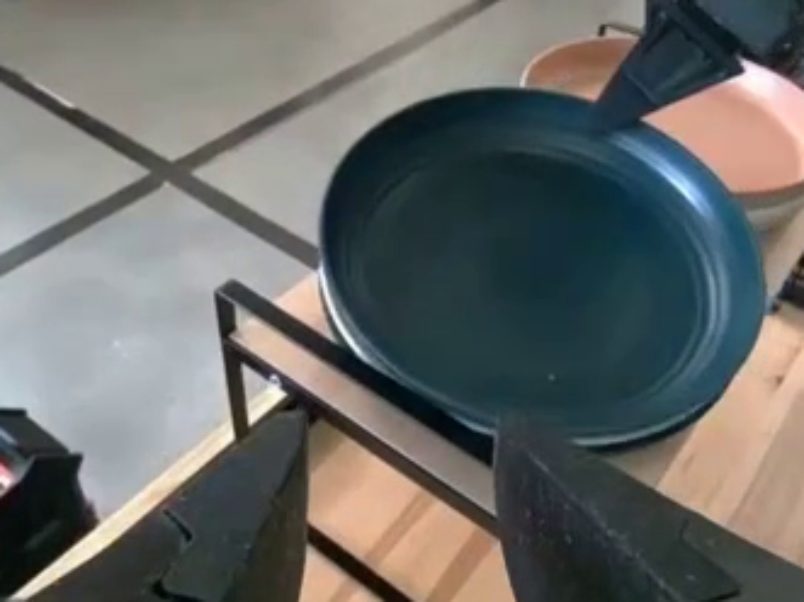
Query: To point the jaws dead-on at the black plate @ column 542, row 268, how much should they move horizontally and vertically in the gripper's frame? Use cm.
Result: The gripper should go 8.8 cm to the right and 5.6 cm down.
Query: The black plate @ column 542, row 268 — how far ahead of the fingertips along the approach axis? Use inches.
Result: 10.7 in or so.
